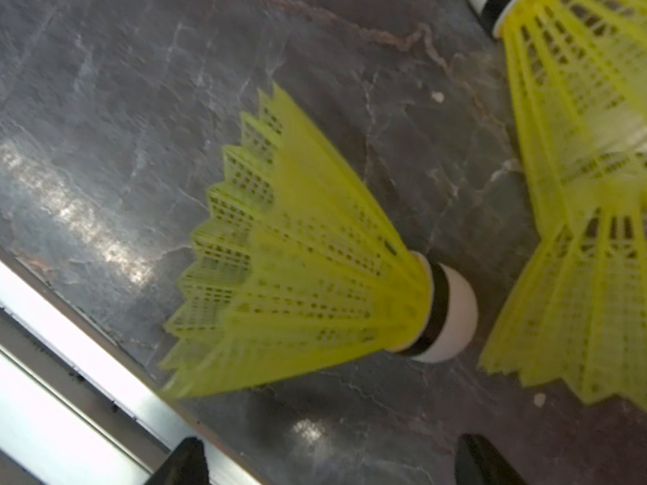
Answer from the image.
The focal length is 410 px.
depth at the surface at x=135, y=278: 0.12 metres
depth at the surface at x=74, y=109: 0.11 metres
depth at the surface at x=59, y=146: 0.11 metres
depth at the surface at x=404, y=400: 0.13 metres
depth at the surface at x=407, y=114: 0.12 metres
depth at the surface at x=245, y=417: 0.13 metres
